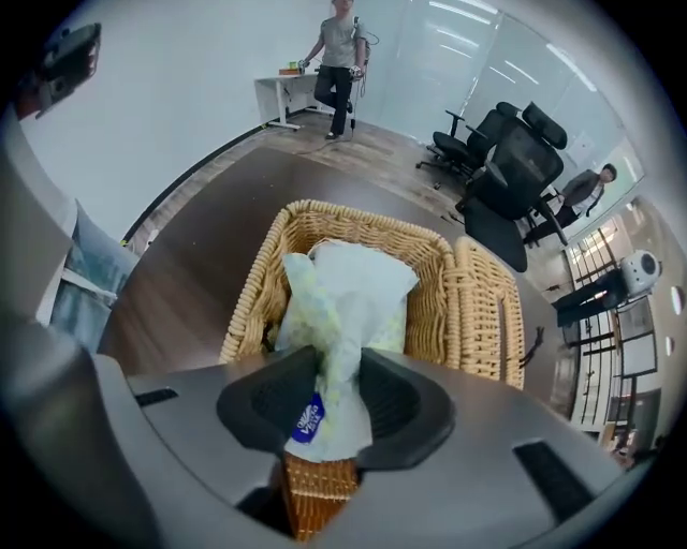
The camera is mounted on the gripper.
Camera-to-point (463, 192) range?
A: 518.3 centimetres
B: 164.0 centimetres
C: 291.6 centimetres
D: 921.4 centimetres
B

Camera-to-table @ (204, 225) range?
A: 9.2 centimetres
B: 20.1 centimetres
B

Camera-to-point (379, 150) range?
A: 358.9 centimetres
B: 177.5 centimetres
C: 87.8 centimetres
D: 725.5 centimetres
B

Camera-to-point (415, 129) range?
A: 118.9 centimetres
B: 73.0 centimetres
C: 193.8 centimetres
C

Camera-to-point (438, 208) range?
A: 142.8 centimetres
B: 296.5 centimetres
C: 615.6 centimetres
A

